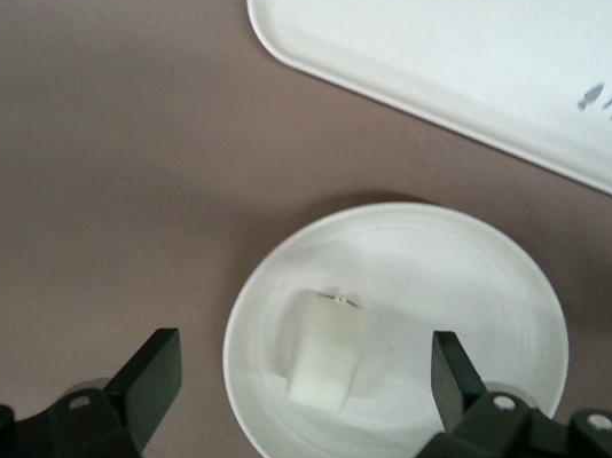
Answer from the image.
How long is the bun at its longest point? (in cm)
6.4
The bun: how wide? (in cm)
3.5
